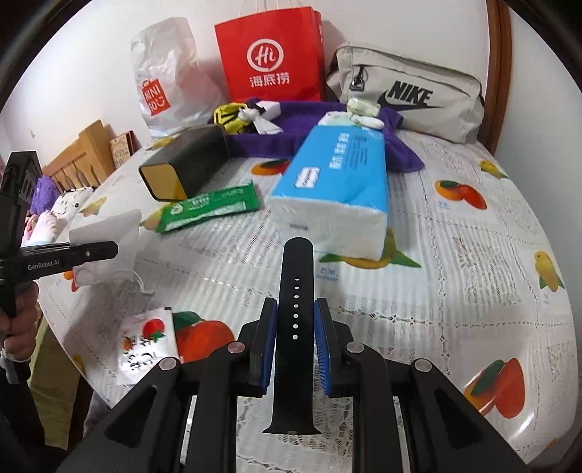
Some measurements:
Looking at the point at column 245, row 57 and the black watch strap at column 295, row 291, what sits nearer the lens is the black watch strap at column 295, row 291.
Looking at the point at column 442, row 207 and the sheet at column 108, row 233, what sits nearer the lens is the sheet at column 108, row 233.
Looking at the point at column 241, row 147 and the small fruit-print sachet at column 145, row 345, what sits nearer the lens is the small fruit-print sachet at column 145, row 345.
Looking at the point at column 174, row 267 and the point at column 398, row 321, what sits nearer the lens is the point at column 398, row 321.
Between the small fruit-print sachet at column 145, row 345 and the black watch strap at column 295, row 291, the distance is 0.14 m.
